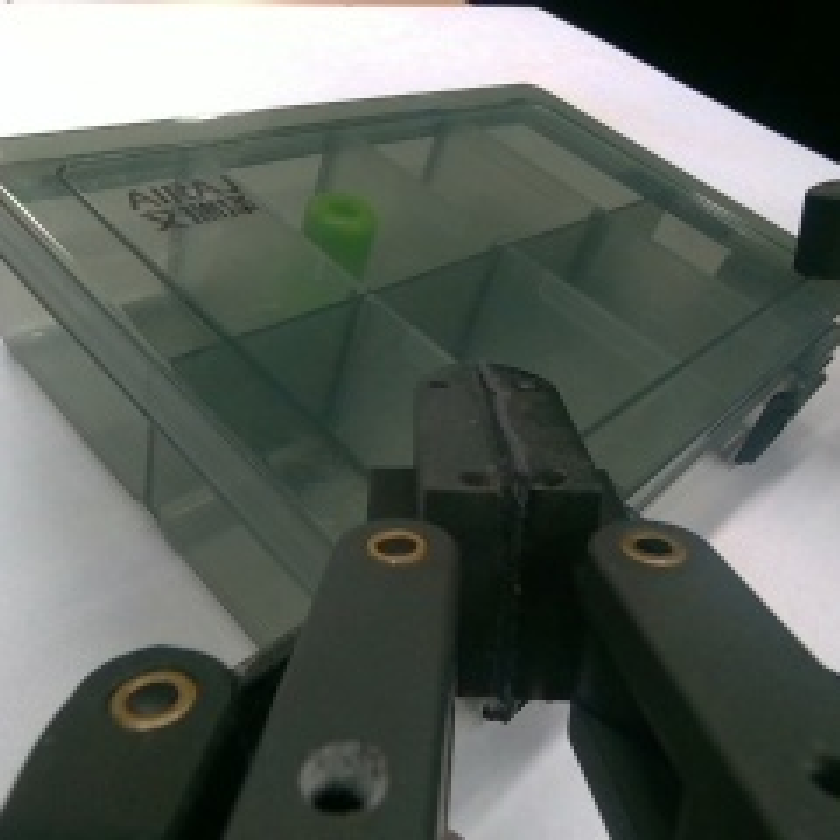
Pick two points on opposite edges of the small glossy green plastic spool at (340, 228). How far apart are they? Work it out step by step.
Real size ≈ 1.8 cm
Edge pixels: (304, 211), (373, 245)
Size in pixels = √((373 - 304)² + (245 - 211)²) = 77 px
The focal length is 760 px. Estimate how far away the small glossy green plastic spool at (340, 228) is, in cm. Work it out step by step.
Depth = focal length · real size / size in pixels = 760 · 1.8 / 77 = 17.8 cm
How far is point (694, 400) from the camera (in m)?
0.152
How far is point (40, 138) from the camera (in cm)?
15.7
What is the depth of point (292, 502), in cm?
10.9
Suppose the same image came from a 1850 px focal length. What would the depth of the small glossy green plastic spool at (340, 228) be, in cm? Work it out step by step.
Depth = focal length · real size / size in pixels = 1850 · 1.8 / 77 = 43.2 cm
